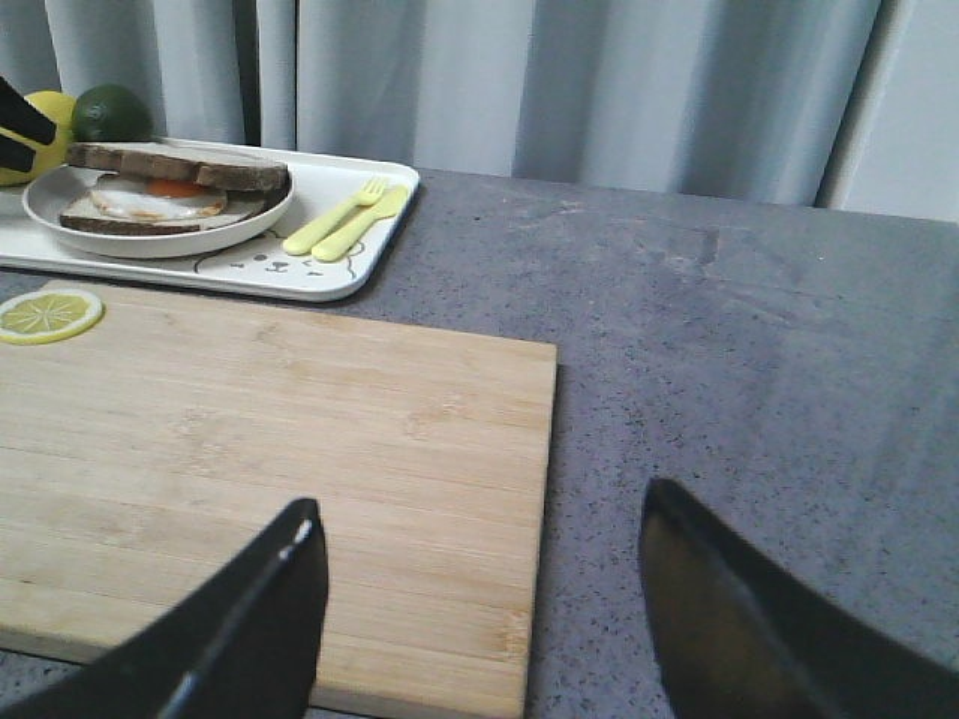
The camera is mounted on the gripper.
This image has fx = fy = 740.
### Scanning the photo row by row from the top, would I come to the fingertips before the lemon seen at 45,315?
no

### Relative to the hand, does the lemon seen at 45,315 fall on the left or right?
left

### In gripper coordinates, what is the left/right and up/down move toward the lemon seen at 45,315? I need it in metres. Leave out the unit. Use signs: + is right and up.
(-0.254, -0.066)

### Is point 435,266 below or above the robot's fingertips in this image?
above

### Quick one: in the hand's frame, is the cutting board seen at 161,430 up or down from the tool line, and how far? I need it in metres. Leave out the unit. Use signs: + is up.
-0.095

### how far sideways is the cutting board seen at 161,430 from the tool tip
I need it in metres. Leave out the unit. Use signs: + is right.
-0.156

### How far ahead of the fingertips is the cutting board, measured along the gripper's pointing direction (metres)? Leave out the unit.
0.221

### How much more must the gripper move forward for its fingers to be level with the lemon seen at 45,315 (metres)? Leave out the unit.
0.311

